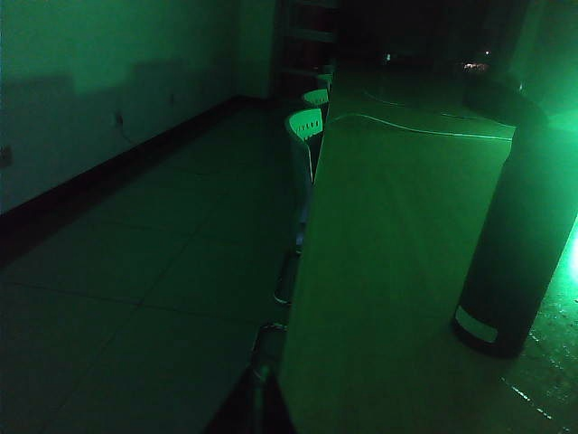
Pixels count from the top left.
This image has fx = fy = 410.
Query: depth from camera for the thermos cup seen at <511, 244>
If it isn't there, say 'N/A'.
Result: 33 cm from the camera.
